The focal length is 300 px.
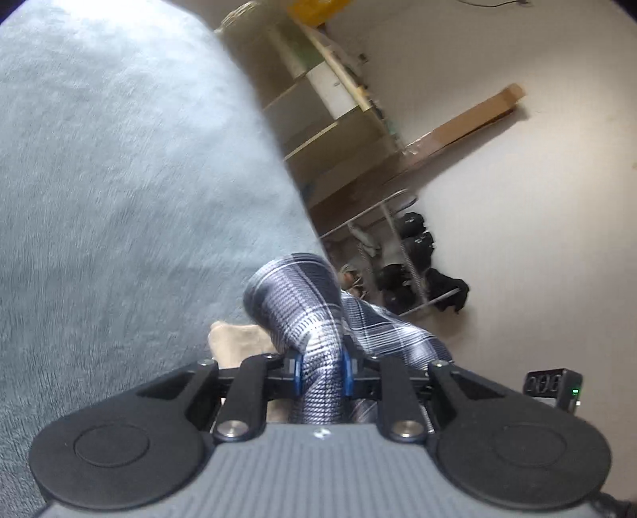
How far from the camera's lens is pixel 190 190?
278mm

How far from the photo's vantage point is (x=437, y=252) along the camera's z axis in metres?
1.232

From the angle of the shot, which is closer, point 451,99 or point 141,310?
point 141,310

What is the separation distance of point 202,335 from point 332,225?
114.8 centimetres

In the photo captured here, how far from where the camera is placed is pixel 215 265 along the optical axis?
10.40 inches

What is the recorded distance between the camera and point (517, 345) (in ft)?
3.697

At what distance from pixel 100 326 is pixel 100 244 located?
5.9 cm

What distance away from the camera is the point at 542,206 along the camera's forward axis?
1.016 m

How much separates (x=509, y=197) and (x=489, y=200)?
9.8cm

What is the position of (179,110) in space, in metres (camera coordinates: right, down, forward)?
(-0.180, -0.203, 0.304)

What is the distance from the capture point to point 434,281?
1104 mm

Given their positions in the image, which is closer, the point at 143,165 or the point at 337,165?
the point at 143,165

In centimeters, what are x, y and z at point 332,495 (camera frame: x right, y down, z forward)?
(0.2, 3.8, 4.0)

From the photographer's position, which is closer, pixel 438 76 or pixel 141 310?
pixel 141 310

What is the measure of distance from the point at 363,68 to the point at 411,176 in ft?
1.978

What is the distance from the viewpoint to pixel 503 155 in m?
1.055

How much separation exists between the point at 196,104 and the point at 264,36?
96.1cm

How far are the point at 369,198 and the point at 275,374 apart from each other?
1225 mm

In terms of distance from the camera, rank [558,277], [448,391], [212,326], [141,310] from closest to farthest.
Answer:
[448,391]
[141,310]
[212,326]
[558,277]

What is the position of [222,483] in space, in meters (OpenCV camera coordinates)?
(-0.018, 0.038, 0.041)

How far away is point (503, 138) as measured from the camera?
3.419 feet

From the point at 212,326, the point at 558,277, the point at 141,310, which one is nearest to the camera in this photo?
the point at 141,310

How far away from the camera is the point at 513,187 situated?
1.059 metres
